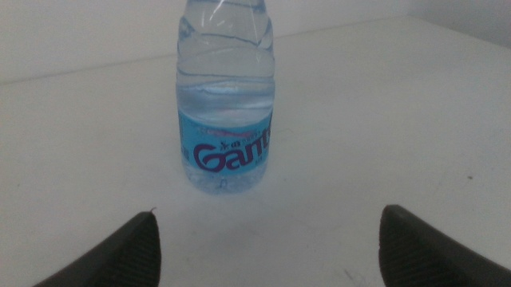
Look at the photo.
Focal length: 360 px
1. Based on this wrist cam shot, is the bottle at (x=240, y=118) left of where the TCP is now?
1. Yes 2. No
1
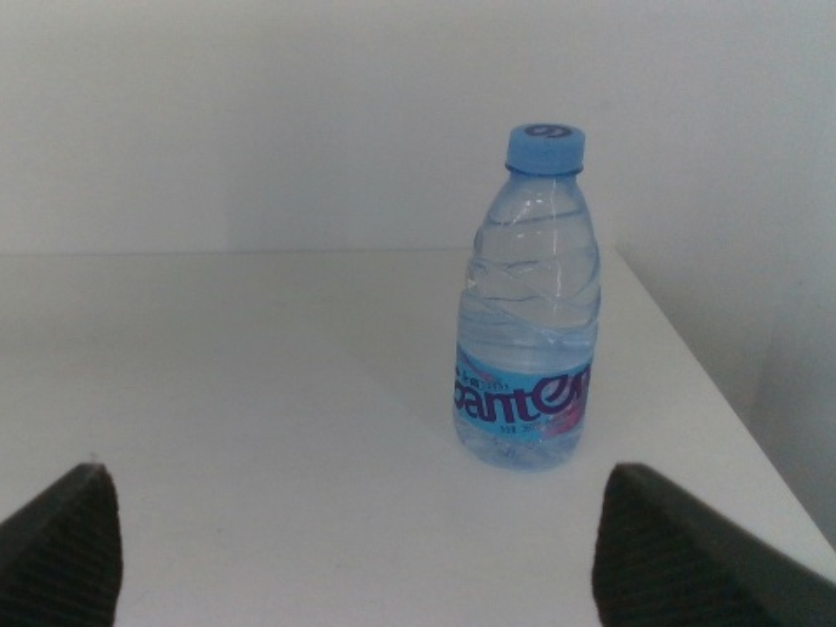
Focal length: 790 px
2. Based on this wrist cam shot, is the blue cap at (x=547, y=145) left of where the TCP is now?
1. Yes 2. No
2
